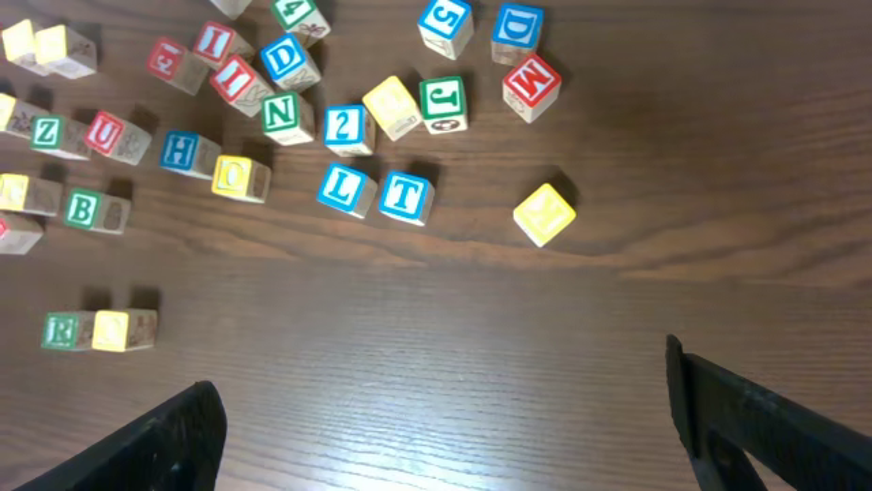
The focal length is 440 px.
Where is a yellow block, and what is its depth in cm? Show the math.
Position in the image: (542, 213)
Endpoints: (526, 231), (561, 199)
Size in pixels = √((561 - 526)² + (231 - 199)²) = 47 px
Physical size ≈ 3.1 cm
Distance from the camera = focal length · physical size / size in pixels = 440 · 3.1 / 47 = 29.0 cm
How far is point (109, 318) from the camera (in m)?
0.336
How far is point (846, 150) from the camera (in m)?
0.291
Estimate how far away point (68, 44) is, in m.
0.377
